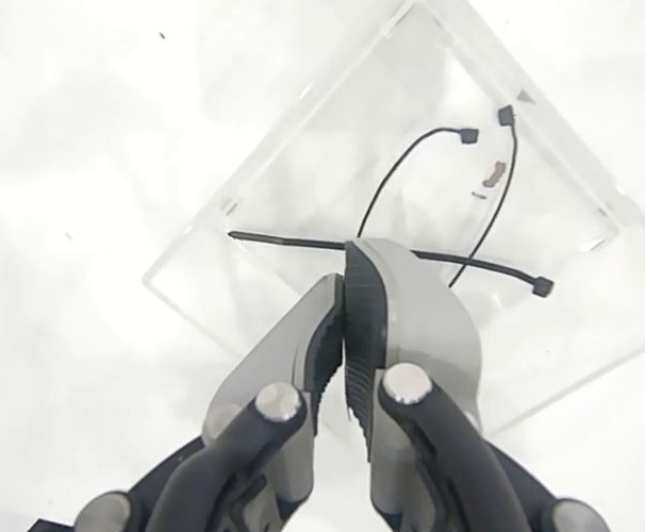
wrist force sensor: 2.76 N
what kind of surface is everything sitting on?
a plain white surface

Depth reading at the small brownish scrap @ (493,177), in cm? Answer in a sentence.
The distance between the lens and the small brownish scrap @ (493,177) is 13.3 cm.

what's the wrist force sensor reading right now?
2.76 N

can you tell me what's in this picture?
a grey and black robot gripper is over a clear plastic tray or lid with some black zip ties, all on a white surface.

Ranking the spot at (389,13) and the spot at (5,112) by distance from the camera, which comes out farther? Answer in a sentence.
When the spot at (389,13) and the spot at (5,112) are compared by camera distance, the farther is the spot at (5,112).

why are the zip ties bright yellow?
they're not yellow, they're black.

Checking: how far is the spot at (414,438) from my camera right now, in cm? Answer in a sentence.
The picture puts the spot at (414,438) at a depth of 7.4 cm.

